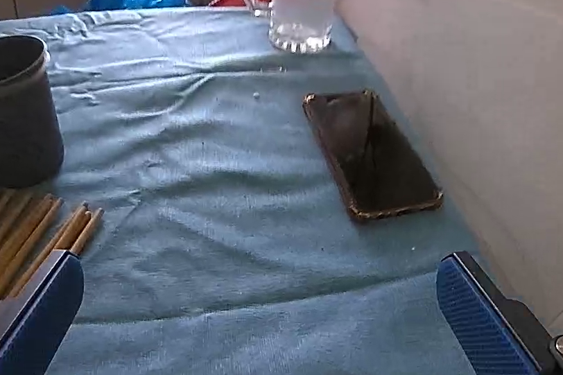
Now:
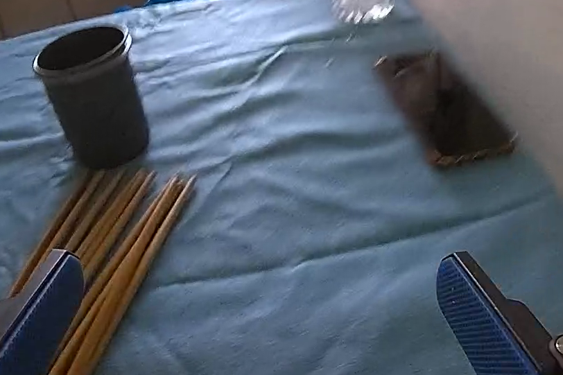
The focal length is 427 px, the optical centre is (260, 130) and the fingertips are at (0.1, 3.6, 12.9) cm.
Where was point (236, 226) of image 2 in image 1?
[139, 267]
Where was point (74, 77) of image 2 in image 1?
out of view
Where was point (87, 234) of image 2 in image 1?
out of view
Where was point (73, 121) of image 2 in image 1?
out of view
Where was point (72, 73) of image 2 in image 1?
out of view
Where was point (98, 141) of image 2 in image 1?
[9, 159]
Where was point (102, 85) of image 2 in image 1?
[15, 103]
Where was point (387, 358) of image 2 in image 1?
out of view
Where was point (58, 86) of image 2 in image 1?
out of view
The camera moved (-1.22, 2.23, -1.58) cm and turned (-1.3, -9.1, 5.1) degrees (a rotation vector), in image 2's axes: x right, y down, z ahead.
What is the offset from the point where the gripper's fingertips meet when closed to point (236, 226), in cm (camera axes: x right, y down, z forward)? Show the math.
In image 1: (139, 267)
Lens distortion: too large to triangulate
Depth ≈ 28.7 cm
Right of the camera ≈ -1.7 cm
Down from the camera ≈ 6.6 cm
From the fingertips = (right, down, depth) - fingertips = (-1.7, 6.6, 28.7) - (0.1, 3.6, 12.9) = (-1.8, 3.0, 15.8) cm
Between the fingers? no
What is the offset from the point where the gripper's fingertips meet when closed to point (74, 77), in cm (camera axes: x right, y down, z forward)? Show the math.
In image 1: out of view, so can't triangulate
Depth ≈ 29.0 cm
Right of the camera ≈ -13.6 cm
Down from the camera ≈ -3.8 cm
From the fingertips = (right, down, depth) - fingertips = (-13.6, -3.8, 29.0) - (0.1, 3.6, 12.9) = (-13.7, -7.4, 16.1) cm
Between the fingers? no
